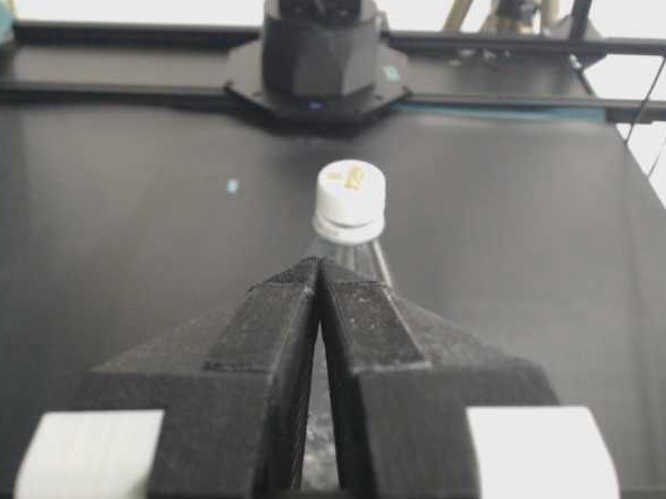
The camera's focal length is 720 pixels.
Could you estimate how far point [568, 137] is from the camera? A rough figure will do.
About 61 cm from the camera.
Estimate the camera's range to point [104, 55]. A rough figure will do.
I'd say 71 cm.
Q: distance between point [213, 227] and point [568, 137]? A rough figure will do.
Estimated: 32 cm.
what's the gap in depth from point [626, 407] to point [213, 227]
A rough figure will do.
Around 12 cm, I think.
